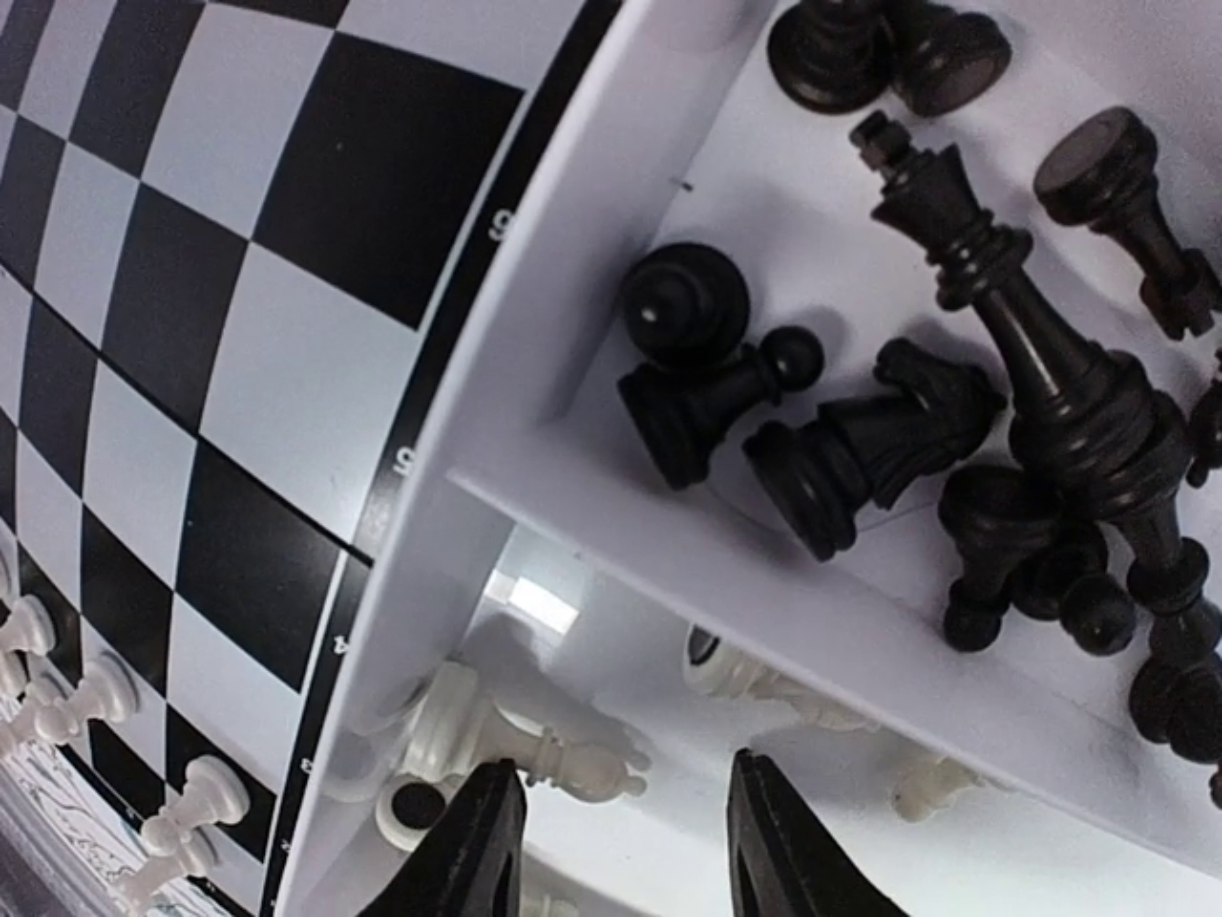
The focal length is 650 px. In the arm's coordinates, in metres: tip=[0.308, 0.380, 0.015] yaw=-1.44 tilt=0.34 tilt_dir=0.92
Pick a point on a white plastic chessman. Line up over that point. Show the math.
White plastic chessman: at (214, 797)
Going straight down, the gripper lands at: (622, 788)
Offset right in the picture ≈ -0.080 m
Offset up in the picture ≈ -0.016 m
Picture right, in the arm's axes = (cos(yaw), sin(yaw)) = (cos(-1.44), sin(-1.44)) = (0.130, -0.991)
Picture up, in the arm's axes = (-sin(yaw), cos(yaw)) = (0.991, 0.130)
Move = offset right × picture right + offset up × picture up = -0.080 × (0.130, -0.991) + (-0.016) × (0.991, 0.130) = (-0.026, 0.077) m
New position = tip + move = (0.308, 0.380) + (-0.026, 0.077) = (0.282, 0.457) m
Distance to move = √((-0.026)² + 0.077²) = 0.081 m
Lined up already (within 0.02 m)? 0.081 ≥ 0.02, so no
